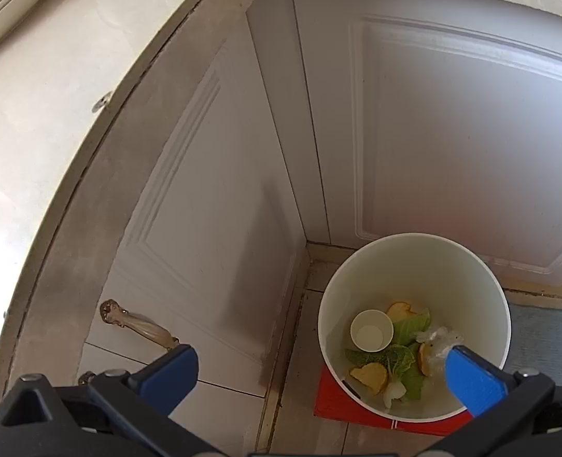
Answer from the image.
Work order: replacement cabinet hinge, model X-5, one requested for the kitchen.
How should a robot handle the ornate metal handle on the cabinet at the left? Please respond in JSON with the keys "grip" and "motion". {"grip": "close the fingers gently around the middle of the handle", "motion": "pull slowly outward, away from the cabinet front"}
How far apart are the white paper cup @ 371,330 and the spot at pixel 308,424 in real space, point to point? 0.355 m
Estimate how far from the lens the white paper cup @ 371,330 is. 0.619 m
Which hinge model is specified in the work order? Model X-5
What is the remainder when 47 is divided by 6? Five
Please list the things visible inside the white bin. A white cup, green leaves, yellowish scraps and crumpled whitish material
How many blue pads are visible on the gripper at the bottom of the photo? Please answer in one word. Two
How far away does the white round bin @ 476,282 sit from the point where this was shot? 0.478 m
